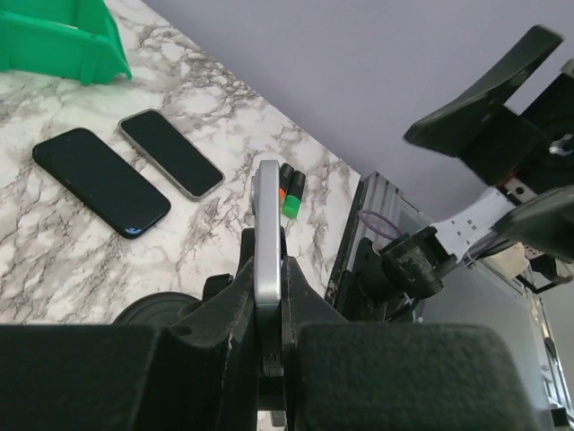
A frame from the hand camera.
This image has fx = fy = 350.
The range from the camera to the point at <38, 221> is 35.8 cm.
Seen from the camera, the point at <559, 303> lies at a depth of 190.6 cm.
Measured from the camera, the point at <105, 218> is 39.2 cm away.
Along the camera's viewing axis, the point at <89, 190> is 39.4 cm out.
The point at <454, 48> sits 59.1 cm from the camera.
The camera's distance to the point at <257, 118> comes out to 66.3 cm.
